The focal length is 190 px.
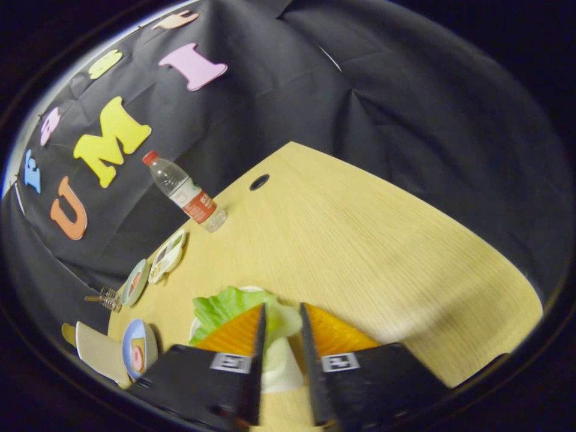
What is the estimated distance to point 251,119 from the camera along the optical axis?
625 mm

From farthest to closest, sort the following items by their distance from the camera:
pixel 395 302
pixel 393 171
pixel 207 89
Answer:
pixel 393 171 > pixel 207 89 > pixel 395 302

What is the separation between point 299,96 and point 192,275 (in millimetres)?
747

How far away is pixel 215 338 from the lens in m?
0.083

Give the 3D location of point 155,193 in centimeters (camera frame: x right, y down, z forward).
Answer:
(-53.6, -10.7, 64.0)

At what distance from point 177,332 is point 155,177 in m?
0.326

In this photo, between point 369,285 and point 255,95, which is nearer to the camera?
point 369,285

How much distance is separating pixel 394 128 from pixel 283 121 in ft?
1.389

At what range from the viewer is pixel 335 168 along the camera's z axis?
0.301m

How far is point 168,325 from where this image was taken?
228 millimetres

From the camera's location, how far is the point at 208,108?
1.823 feet

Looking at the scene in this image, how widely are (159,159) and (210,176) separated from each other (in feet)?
1.252

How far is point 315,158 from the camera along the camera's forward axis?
0.379 m

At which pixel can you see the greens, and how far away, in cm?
(225, 306), 16.6 cm

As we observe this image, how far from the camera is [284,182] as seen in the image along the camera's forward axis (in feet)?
1.226

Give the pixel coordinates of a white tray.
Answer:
[285, 375]

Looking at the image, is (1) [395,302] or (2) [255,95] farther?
(2) [255,95]

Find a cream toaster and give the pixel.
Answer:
[99,351]

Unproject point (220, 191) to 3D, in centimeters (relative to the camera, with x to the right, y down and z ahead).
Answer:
(-26.6, -11.0, 72.6)

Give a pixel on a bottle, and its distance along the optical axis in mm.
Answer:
(184, 192), 342 mm

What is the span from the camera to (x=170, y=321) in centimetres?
23.5
